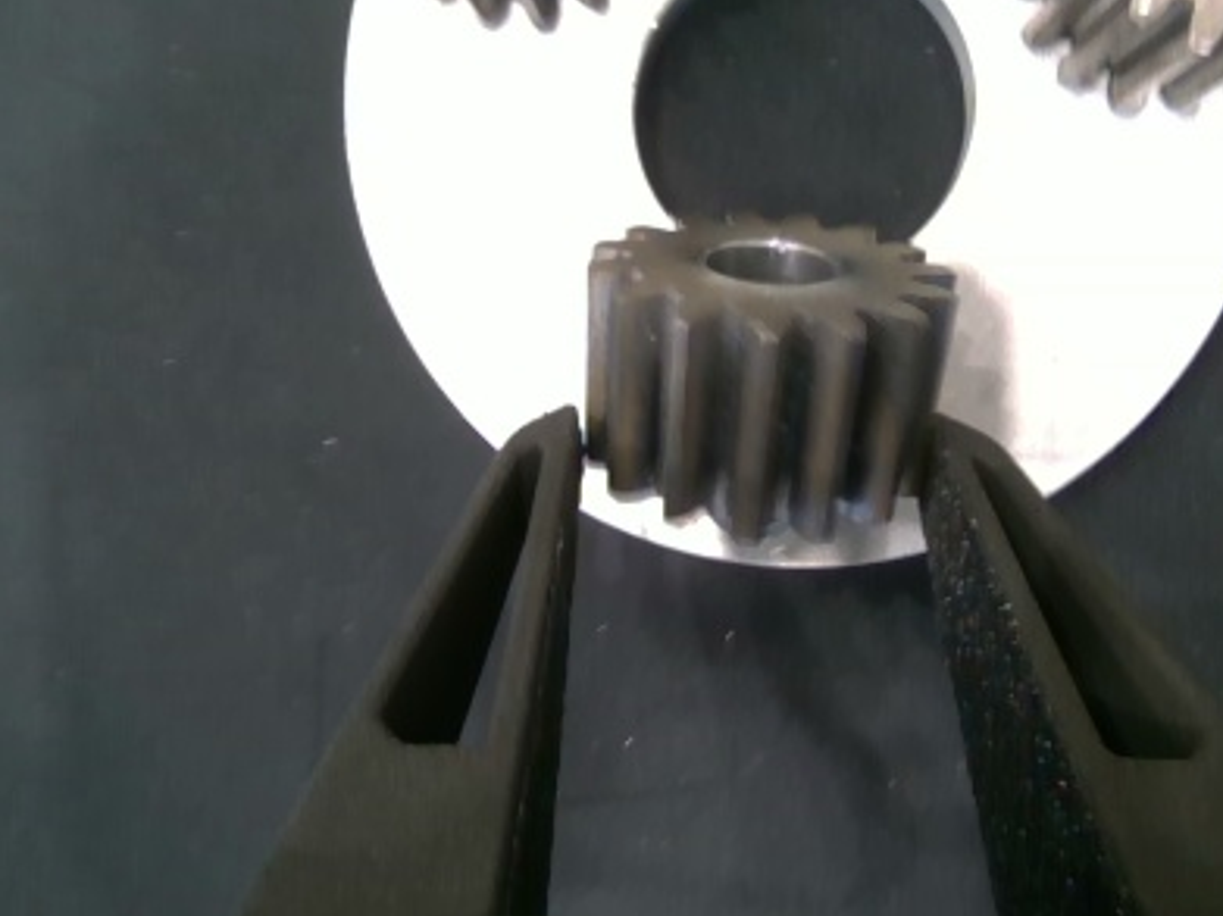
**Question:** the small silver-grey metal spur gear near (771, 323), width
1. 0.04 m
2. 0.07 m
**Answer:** 1

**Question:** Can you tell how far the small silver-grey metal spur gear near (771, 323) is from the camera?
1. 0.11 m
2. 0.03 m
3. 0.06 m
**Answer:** 1

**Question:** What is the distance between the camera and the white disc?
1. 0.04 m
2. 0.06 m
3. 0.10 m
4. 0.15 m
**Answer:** 4

